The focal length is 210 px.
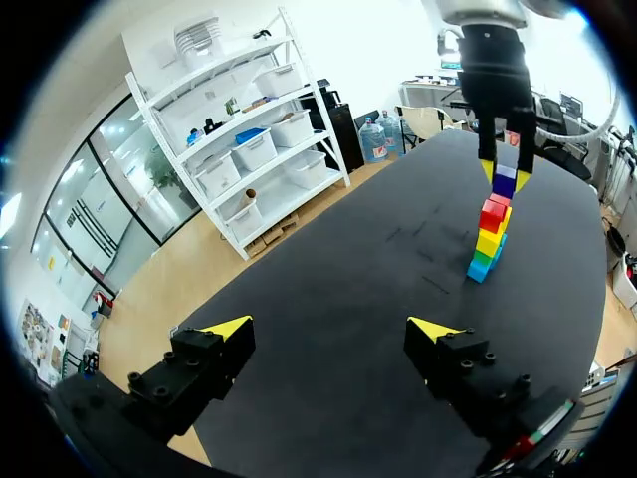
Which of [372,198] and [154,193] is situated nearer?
[372,198]

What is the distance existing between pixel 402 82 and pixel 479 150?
2802 millimetres

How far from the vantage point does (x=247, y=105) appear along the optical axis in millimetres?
1404

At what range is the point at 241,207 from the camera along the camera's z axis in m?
1.474

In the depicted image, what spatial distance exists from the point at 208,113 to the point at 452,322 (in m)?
1.937

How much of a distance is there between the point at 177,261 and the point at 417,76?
383.3cm

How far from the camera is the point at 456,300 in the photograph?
0.867 feet

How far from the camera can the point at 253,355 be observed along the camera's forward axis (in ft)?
0.993

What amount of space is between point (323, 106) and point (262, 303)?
155.1 cm

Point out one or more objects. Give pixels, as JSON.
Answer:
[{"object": "purple cube", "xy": [505, 183]}]

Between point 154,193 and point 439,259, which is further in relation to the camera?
point 154,193

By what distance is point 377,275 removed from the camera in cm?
34.3

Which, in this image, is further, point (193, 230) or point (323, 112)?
point (193, 230)

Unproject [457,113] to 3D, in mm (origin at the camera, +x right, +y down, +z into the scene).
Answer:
(1822, -1833, 2108)

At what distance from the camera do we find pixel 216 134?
1.116 m

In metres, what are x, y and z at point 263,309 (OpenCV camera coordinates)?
(-0.120, 0.122, 0.363)

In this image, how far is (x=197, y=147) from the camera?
108.2 cm

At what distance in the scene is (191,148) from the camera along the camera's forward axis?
1.058m
